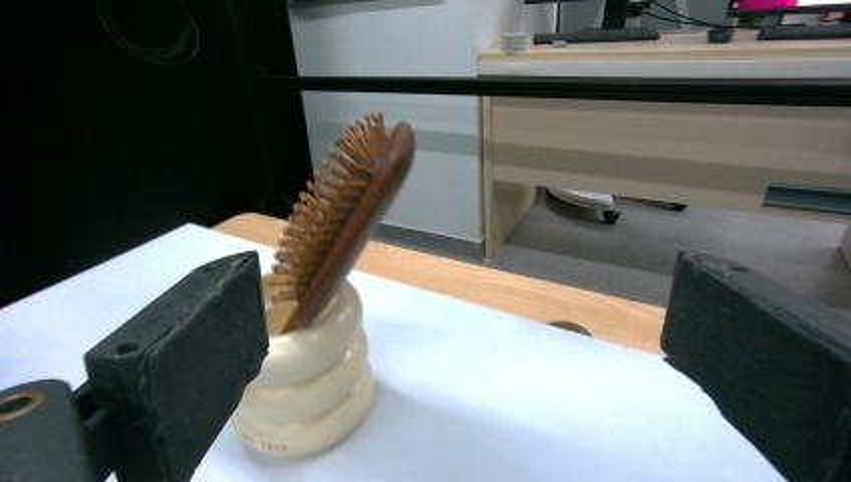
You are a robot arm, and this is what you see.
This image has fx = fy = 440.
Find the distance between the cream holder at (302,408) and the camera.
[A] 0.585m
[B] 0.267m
[B]
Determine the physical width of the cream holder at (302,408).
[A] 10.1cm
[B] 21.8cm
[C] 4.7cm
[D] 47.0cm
[A]
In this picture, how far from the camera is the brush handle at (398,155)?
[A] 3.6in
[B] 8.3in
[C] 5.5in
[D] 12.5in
[B]
